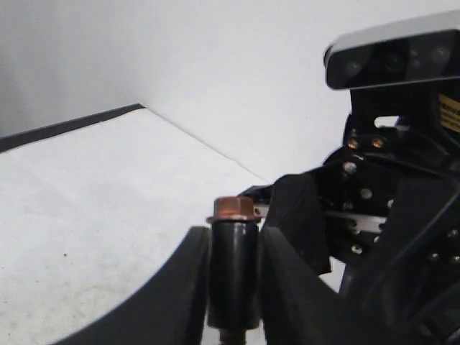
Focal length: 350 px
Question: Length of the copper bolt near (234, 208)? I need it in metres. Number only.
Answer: 0.014

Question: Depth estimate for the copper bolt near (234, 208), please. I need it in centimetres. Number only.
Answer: 11.5

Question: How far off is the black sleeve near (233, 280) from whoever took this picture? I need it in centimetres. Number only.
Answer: 10.9

